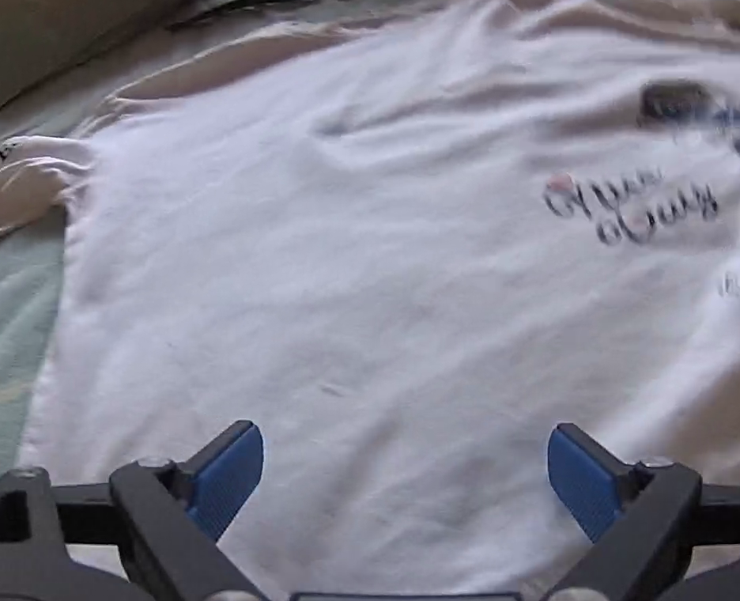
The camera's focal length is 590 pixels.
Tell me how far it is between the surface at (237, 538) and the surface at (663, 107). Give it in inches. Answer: They're about 11.7 inches apart.
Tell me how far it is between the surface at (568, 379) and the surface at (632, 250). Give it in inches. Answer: They're about 2.7 inches apart.
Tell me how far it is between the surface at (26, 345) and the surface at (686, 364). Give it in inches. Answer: They're about 10.4 inches apart.
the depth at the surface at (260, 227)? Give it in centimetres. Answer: It's about 26.0 centimetres away.
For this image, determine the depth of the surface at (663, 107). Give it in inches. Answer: About 11.3 inches from the camera.
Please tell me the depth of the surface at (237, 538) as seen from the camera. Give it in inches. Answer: Depth: 6.1 inches.
